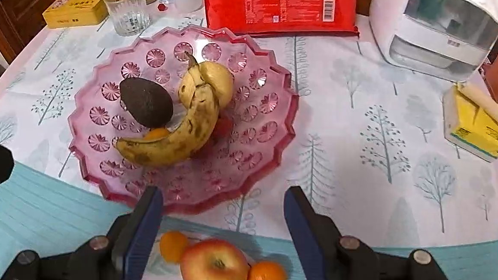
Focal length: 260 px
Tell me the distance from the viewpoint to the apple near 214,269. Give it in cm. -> 20.3
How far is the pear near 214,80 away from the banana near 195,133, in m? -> 0.078
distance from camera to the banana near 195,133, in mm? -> 276
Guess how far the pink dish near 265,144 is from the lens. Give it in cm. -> 27.9
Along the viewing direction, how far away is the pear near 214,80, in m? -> 0.318
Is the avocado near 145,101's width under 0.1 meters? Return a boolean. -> true
